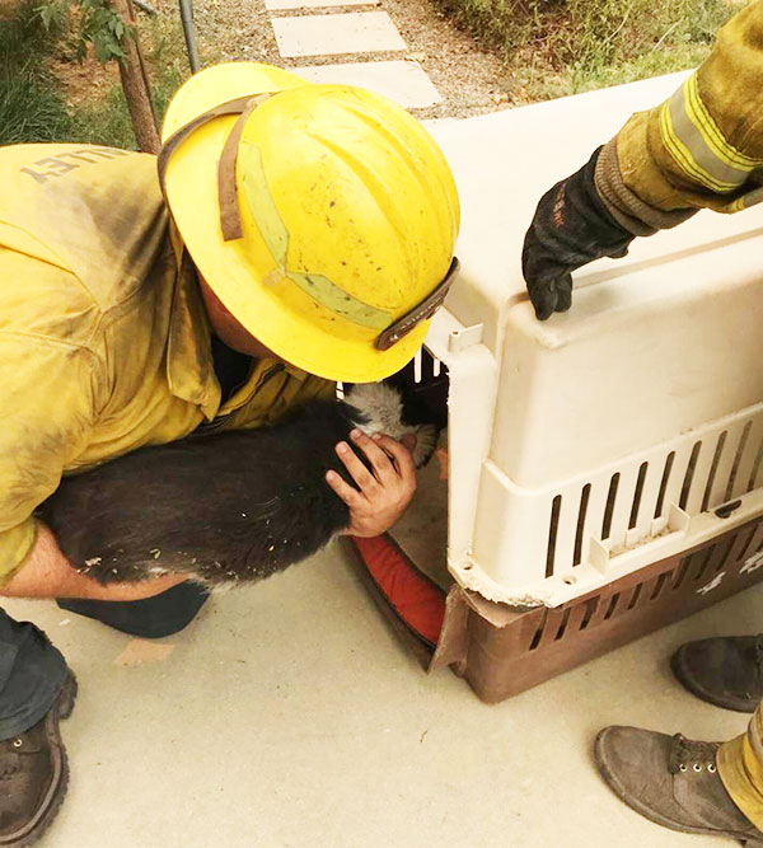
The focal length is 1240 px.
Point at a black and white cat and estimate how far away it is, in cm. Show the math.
Position in the image: (223, 495)
Opposite edges: (62, 548), (436, 430)
Span in pixels = sqrt((436 - 62)^2 + (548 - 430)^2) = 392 px
Physical span ≈ 41.3 cm
Depth = focal length * physical span / span in pixels = 1240 * 41.3 / 392 = 130.6 cm
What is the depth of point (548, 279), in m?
1.14
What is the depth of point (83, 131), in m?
2.56
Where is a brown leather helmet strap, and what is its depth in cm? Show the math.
Position in the image: (225, 155)
Opposite edges: (221, 103), (224, 239)
Span in pixels = sqrt((224 - 221)^2 + (239 - 103)^2) = 136 px
Physical span ≈ 12.4 cm
Depth = focal length * physical span / span in pixels = 1240 * 12.4 / 136 = 113.1 cm
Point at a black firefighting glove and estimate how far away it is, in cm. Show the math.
Position in the image: (569, 239)
Opposite edges: (536, 314), (600, 148)
Span in pixels = sqrt((600 - 536)^2 + (314 - 148)^2) = 178 px
Physical span ≈ 16.2 cm
Depth = focal length * physical span / span in pixels = 1240 * 16.2 / 178 = 112.9 cm
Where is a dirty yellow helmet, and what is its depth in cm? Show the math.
Position in the image: (312, 215)
Opposite edges: (197, 75), (419, 345)
Span in pixels = sqrt((419 - 197)^2 + (345 - 75)^2) = 350 px
Physical span ≈ 32.0 cm
Depth = focal length * physical span / span in pixels = 1240 * 32.0 / 350 = 113.4 cm
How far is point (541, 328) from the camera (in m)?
1.16
